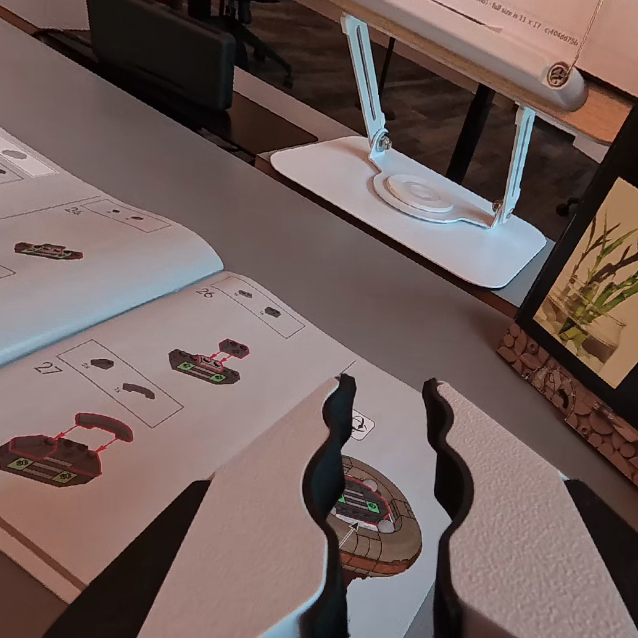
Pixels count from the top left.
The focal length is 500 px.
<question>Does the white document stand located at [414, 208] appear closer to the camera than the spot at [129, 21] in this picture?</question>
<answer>Yes.</answer>
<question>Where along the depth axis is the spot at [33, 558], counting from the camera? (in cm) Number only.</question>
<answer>16.5</answer>
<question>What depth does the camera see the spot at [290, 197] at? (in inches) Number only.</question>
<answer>16.6</answer>
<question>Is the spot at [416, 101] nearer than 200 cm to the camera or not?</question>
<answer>No.</answer>
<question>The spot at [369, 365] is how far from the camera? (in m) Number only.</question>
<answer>0.275</answer>
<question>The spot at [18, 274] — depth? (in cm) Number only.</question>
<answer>26.0</answer>
